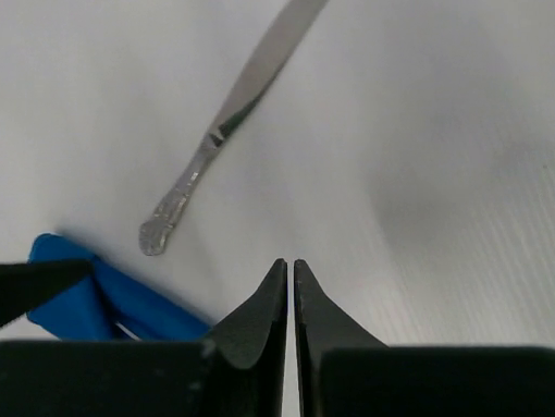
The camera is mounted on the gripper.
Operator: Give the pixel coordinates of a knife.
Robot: (x=241, y=111)
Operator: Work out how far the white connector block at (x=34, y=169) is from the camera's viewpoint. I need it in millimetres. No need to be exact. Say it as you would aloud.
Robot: White connector block not found
